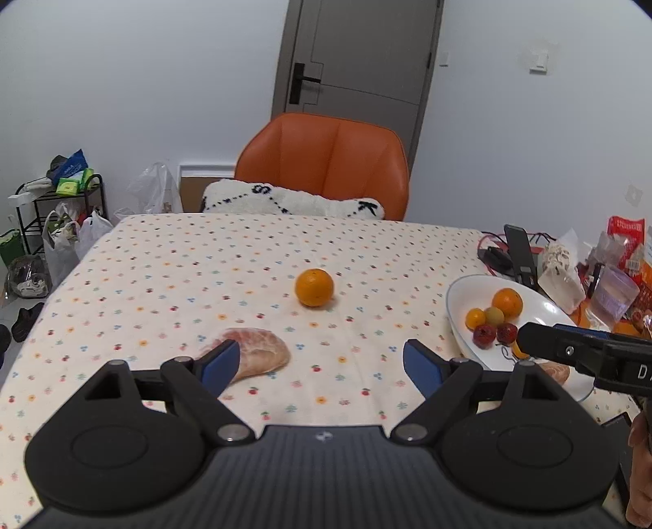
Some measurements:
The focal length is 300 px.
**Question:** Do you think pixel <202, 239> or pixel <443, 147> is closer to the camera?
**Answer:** Pixel <202, 239>

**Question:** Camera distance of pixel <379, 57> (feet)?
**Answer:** 4.5 ft

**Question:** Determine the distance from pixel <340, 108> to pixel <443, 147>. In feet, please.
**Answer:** 2.0 ft

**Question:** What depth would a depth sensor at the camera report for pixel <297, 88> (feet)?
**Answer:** 4.6 ft

